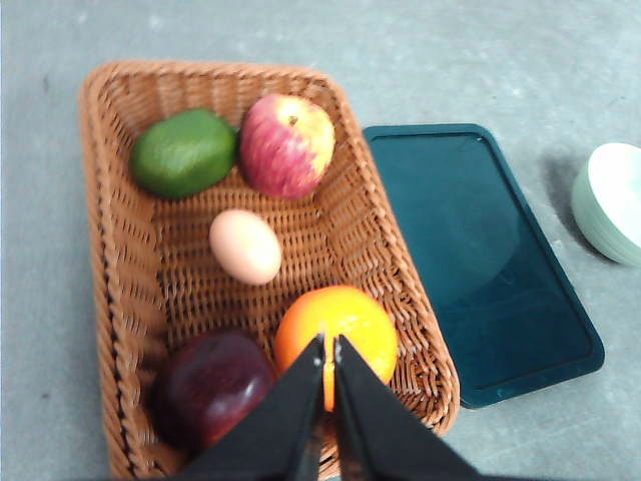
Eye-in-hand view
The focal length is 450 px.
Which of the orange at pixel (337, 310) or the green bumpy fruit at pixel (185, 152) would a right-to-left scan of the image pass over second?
the green bumpy fruit
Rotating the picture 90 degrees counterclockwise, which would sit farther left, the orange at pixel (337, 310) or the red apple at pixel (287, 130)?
the red apple
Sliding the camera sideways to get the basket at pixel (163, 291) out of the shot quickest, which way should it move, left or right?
right
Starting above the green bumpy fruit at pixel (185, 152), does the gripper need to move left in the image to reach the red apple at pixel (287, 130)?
no
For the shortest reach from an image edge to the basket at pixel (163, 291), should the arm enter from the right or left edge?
left
